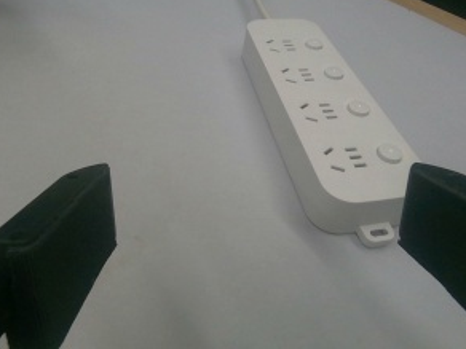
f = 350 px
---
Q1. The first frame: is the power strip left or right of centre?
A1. right

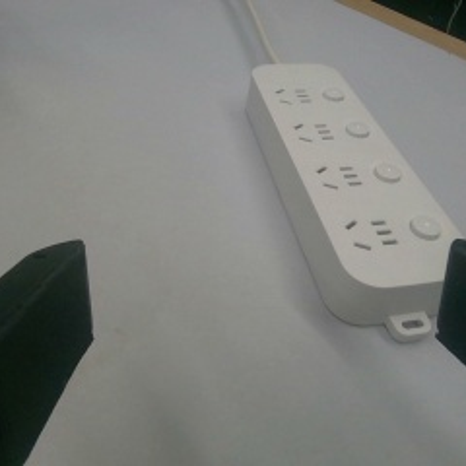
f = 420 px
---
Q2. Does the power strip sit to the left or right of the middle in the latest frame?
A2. right

